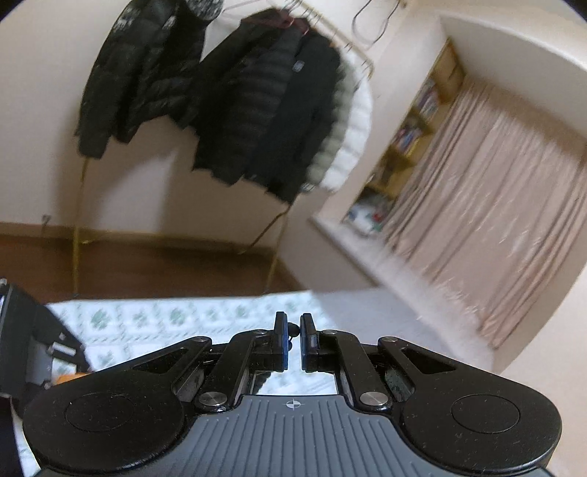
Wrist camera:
Find the distance between point column 443, row 230 and the camera.
Answer:
around 187 cm
what depth is point column 440, row 293 at
Answer:
around 184 cm
Does the gap between the lens and point column 139, row 240 exceed 200 cm?
Answer:
no
Could you tell me how far apart point column 310, row 172 and point column 369, row 152 really are?
Answer:
around 86 cm
depth of point column 369, row 152 relative to point column 310, row 172, how much more
Answer:
around 64 cm
How long would a straight line from point column 139, row 240 to point column 241, row 308 be?
Answer:
around 108 cm
Tell me the distance between point column 440, row 293 and point column 489, row 74.
Answer:
around 192 cm
Tell me how far into the scene point column 489, row 74 sits, measured from the camera.
Answer:
around 147 cm
